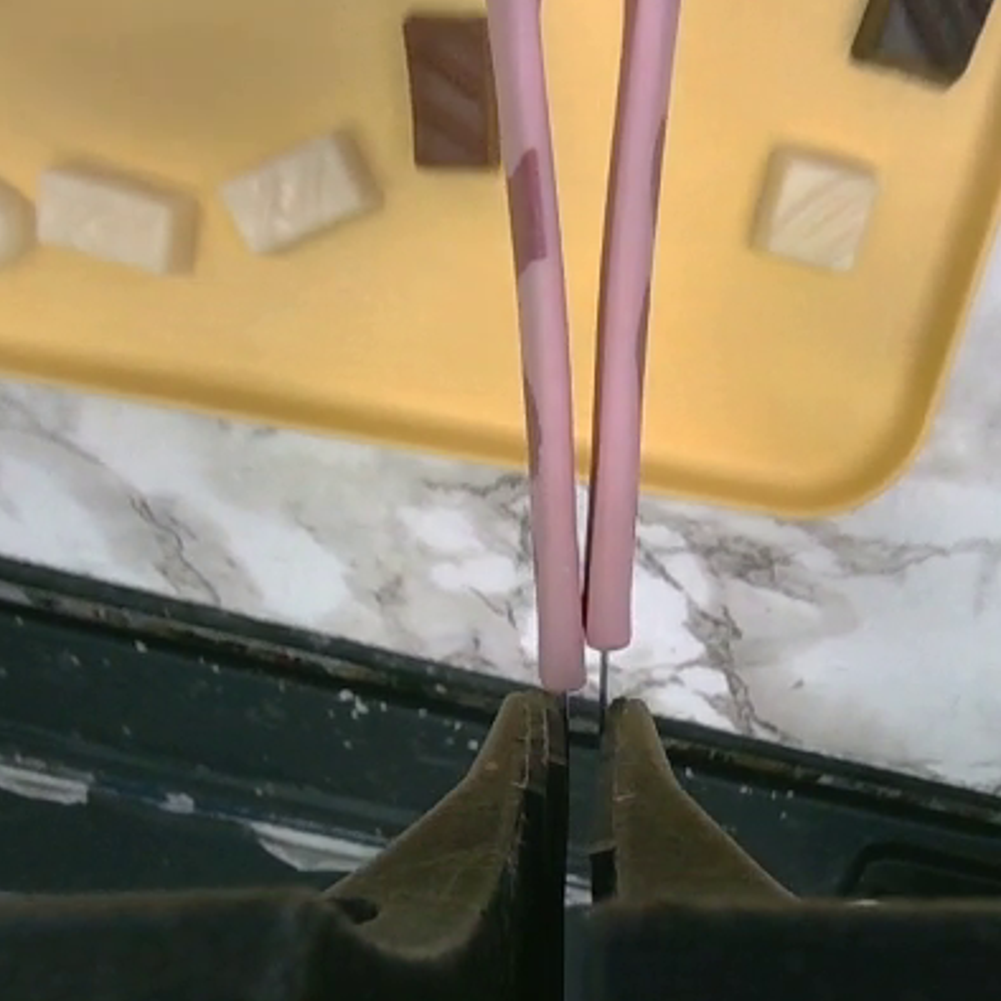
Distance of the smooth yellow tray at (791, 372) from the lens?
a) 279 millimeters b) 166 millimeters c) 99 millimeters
a
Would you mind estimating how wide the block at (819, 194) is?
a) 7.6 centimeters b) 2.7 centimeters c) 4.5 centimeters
b
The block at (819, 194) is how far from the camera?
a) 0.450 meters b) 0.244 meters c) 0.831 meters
b
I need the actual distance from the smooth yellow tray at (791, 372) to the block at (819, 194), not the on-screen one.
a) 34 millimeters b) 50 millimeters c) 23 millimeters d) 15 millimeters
b
